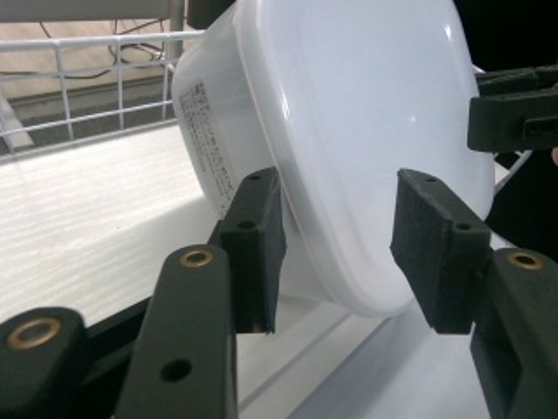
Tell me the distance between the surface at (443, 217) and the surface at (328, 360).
30.0 centimetres

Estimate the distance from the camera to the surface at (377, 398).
34.4 centimetres

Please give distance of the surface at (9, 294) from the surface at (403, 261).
36.1 centimetres

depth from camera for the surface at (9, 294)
34.1 centimetres

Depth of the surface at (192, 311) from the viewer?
6.4 centimetres

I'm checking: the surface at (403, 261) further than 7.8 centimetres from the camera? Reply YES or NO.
YES

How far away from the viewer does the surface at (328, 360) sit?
34.6 centimetres

